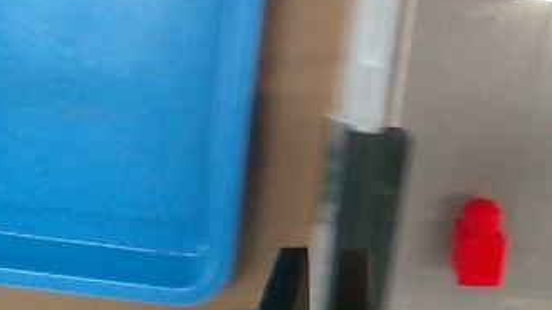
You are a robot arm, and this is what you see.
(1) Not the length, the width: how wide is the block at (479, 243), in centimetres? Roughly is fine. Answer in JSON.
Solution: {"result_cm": 4}
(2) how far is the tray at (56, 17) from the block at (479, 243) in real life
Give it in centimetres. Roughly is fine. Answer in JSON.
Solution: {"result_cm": 33}
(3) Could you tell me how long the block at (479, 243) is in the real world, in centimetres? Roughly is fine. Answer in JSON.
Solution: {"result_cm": 6}
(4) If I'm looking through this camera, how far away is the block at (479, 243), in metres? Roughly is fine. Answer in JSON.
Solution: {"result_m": 0.44}
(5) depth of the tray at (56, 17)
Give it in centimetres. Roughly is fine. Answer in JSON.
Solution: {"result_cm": 44}
